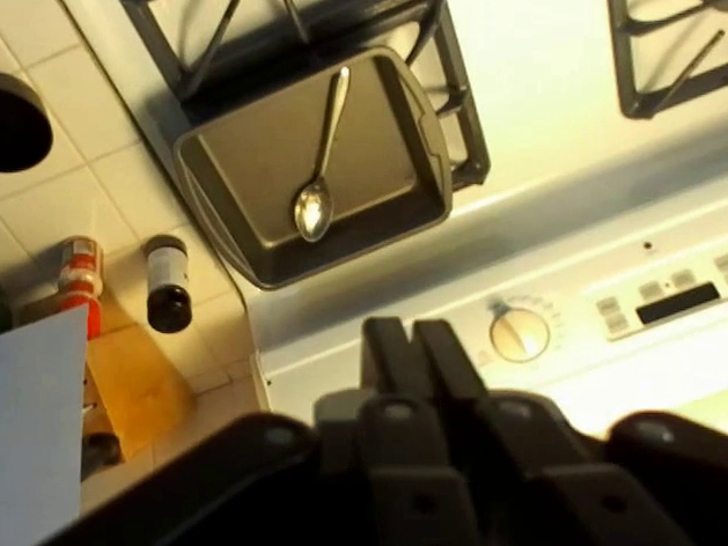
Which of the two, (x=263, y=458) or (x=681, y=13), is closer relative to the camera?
(x=263, y=458)

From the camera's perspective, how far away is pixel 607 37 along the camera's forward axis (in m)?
0.867

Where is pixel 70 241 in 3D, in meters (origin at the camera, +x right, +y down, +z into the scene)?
(-0.307, -0.033, 0.857)

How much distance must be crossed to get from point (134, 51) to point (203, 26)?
66 millimetres

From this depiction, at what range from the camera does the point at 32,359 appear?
0.650 meters

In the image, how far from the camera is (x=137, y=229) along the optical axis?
34.21 inches

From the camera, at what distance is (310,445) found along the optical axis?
0.412 feet

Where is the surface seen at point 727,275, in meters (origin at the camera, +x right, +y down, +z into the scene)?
(0.329, 0.003, 0.827)

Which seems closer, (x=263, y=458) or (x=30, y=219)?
(x=263, y=458)

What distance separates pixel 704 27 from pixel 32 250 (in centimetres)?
70.9

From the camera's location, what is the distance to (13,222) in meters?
0.826

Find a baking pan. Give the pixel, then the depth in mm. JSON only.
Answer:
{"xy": [314, 165], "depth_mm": 853}

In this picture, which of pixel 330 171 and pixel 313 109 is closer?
pixel 313 109

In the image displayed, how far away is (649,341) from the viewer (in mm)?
813

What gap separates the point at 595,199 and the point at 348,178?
0.270m

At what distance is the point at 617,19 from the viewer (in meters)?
0.852

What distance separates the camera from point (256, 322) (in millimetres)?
948

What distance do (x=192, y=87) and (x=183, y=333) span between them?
12.89 inches
